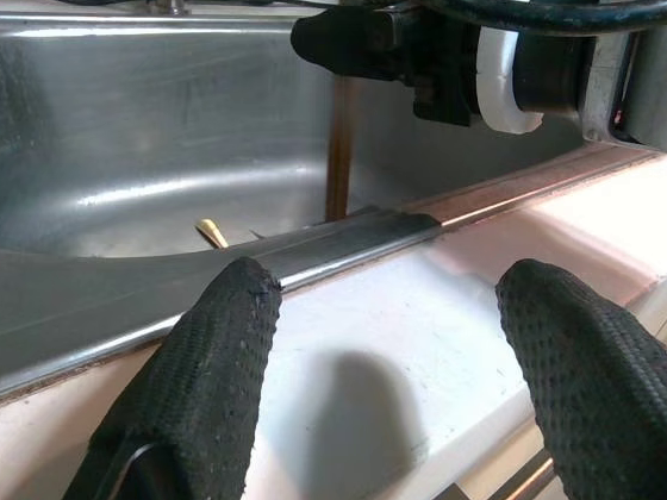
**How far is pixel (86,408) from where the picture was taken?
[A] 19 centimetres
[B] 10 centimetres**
[B]

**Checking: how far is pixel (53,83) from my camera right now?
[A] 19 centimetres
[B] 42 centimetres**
[B]

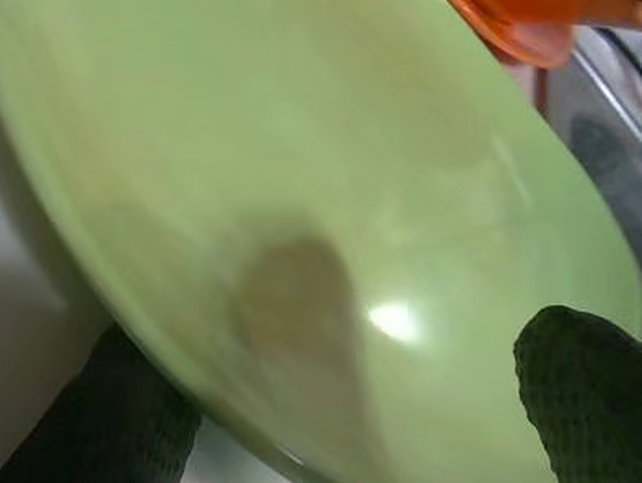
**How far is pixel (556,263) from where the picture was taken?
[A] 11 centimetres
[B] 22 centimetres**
[B]

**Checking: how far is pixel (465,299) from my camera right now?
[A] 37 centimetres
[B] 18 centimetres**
[B]

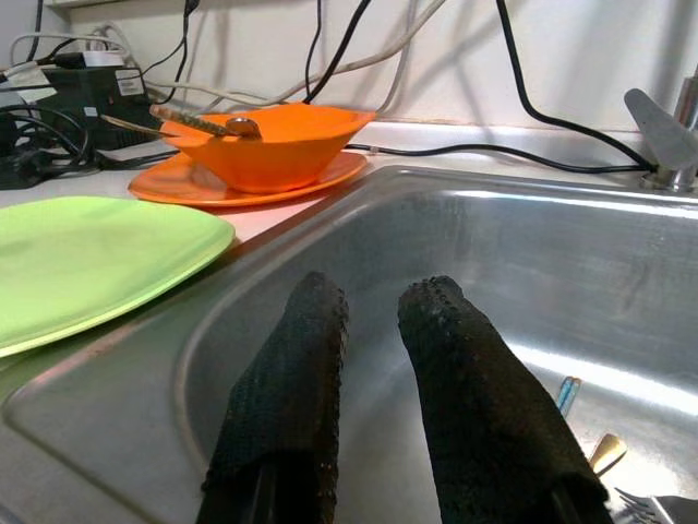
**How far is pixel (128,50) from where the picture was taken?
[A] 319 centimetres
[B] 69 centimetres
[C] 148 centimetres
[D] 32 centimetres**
[B]

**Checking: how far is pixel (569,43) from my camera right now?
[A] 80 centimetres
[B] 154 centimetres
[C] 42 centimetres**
[C]

